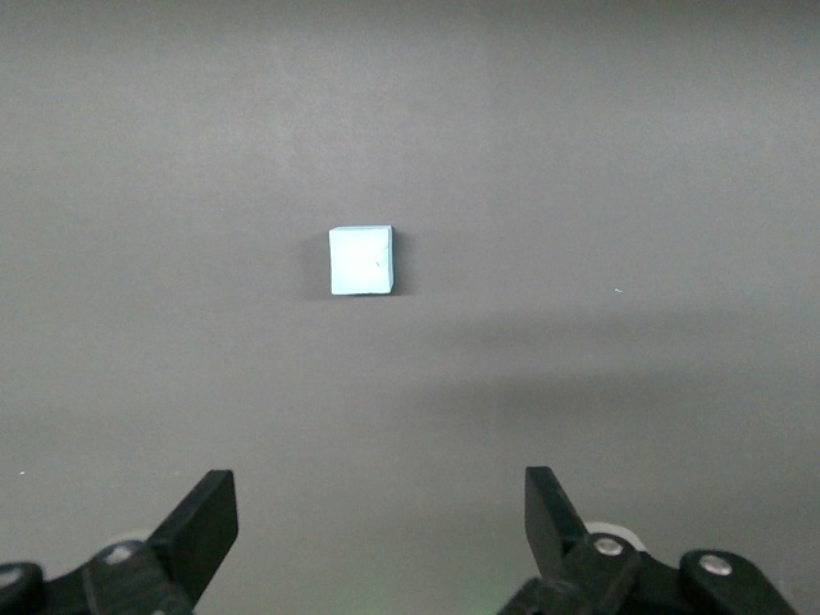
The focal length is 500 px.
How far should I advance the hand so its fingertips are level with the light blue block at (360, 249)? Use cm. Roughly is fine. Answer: 34 cm
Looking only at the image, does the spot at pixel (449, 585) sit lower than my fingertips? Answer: yes
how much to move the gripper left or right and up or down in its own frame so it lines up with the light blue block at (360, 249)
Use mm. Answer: 44 mm left and 96 mm up
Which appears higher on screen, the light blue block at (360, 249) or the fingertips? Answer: the light blue block at (360, 249)
